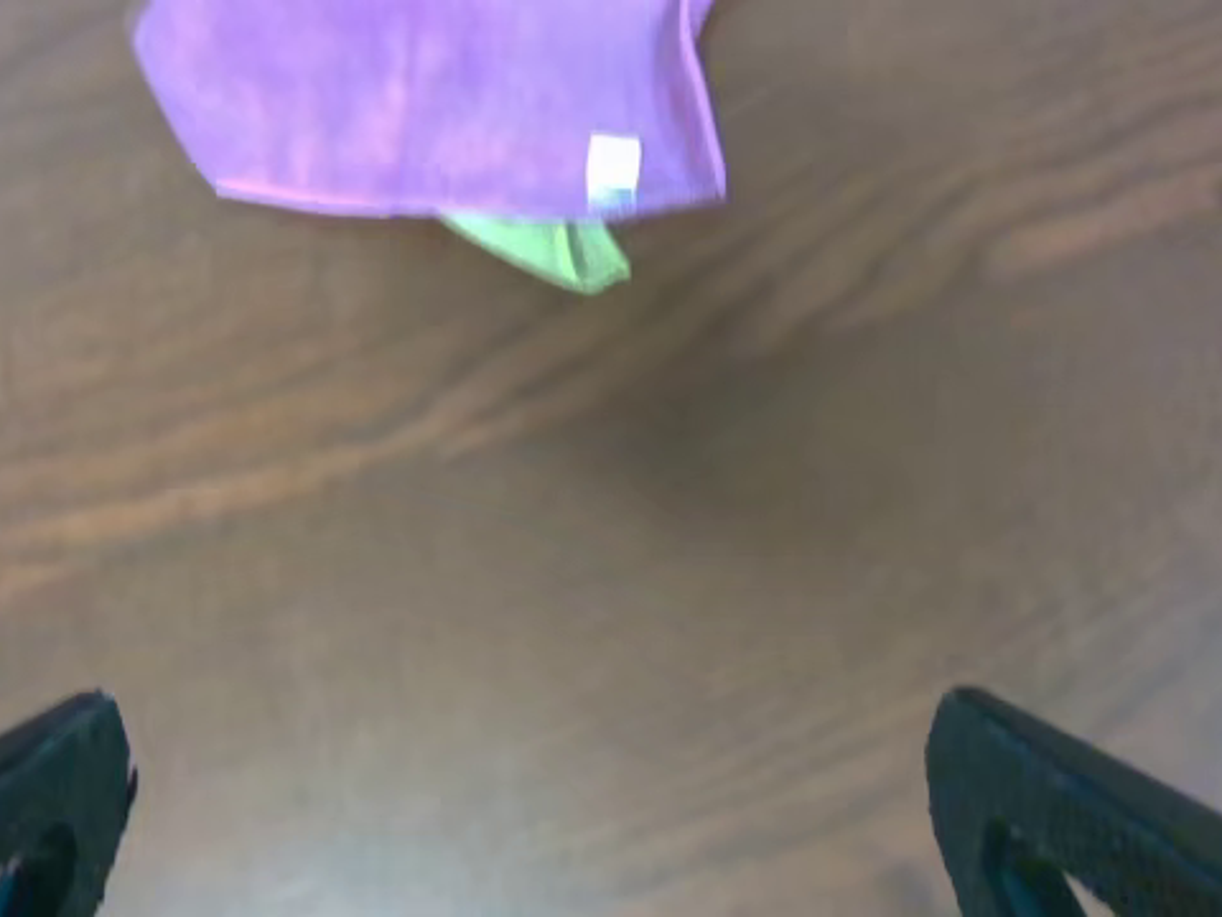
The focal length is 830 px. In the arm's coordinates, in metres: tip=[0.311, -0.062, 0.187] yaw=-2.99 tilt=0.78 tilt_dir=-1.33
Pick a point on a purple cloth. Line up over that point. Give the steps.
Purple cloth: pixel (355, 105)
Spot straight below the gripper: (568, 758)
Offset right in the picture ≈ -0.087 m
Offset up in the picture ≈ 0.268 m
Picture right, in the arm's axes = (cos(yaw), sin(yaw)) = (cos(-2.99), sin(-2.99)) = (-0.989, -0.151)
Picture up, in the arm's axes = (-sin(yaw), cos(yaw)) = (0.151, -0.989)
Move = offset right · picture right + offset up · picture up = -0.087 · (-0.989, -0.151) + 0.268 · (0.151, -0.989) = (0.127, -0.252) m
New position = tip + move = (0.311, -0.062) + (0.127, -0.252) = (0.438, -0.314) m
Distance to move = √(0.127² + (-0.252)²) = 0.282 m
Lined up before moving (within 0.02 m)? 0.282 ≥ 0.02, so no
